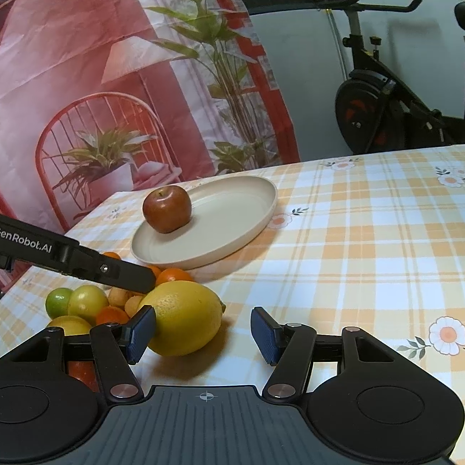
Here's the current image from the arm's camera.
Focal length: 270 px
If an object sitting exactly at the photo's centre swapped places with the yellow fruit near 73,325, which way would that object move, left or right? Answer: Left.
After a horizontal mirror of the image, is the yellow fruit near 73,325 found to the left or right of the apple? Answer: Right.
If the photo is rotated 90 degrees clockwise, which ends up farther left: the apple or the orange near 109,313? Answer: The orange.
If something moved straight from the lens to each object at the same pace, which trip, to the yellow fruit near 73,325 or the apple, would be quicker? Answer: The yellow fruit.
